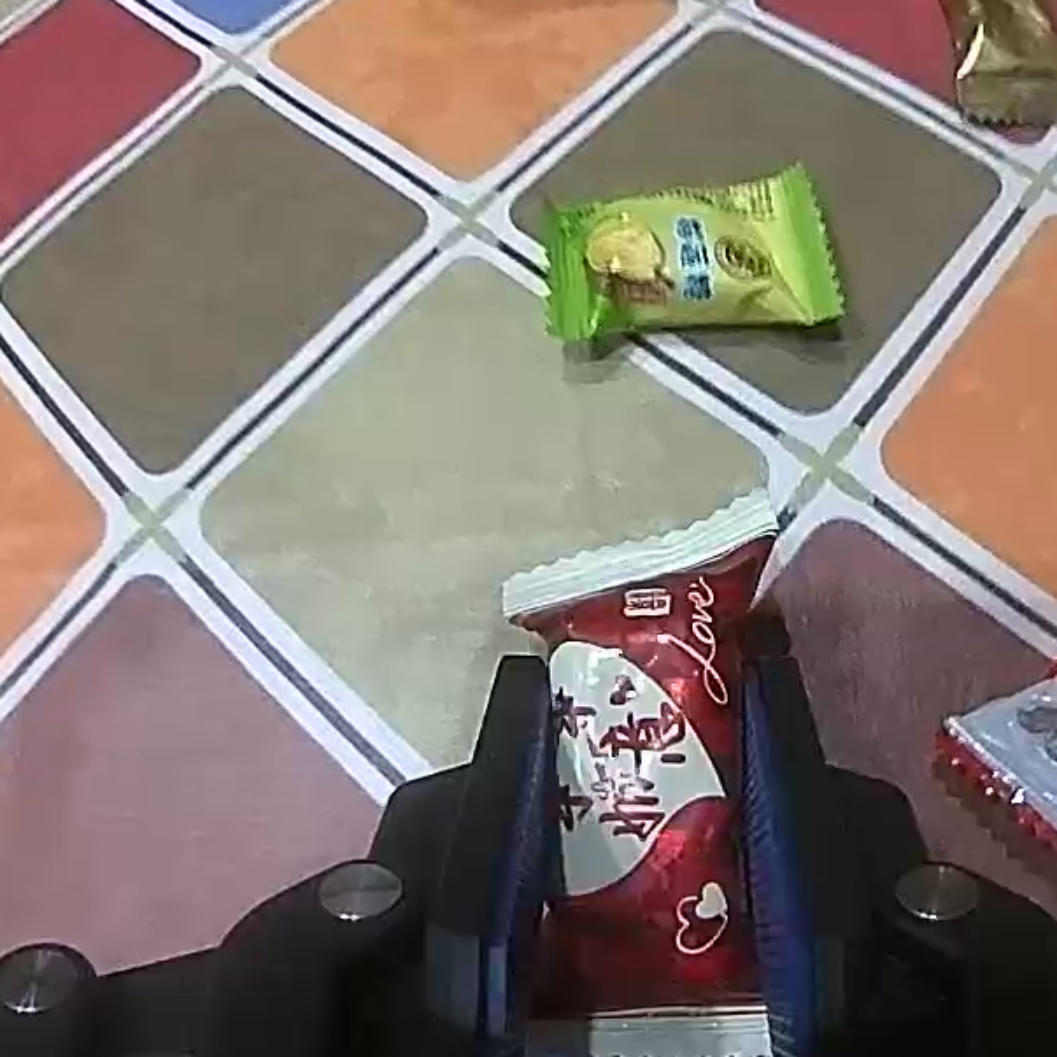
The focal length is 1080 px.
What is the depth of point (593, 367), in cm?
16.9
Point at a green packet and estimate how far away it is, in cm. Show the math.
Location: (749, 249)
Endpoints: (547, 292), (828, 240)
Apparent span = sqrt((828 - 547)^2 + (292 - 240)^2) = 286 px
Real span: about 4.5 cm
Depth = focal length * real span / apparent span = 1080 * 4.5 / 286 = 17.0 cm
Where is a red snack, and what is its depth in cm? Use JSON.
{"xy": [642, 929], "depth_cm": 9.4}
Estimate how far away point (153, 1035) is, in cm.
6.4
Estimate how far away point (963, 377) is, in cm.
16.6
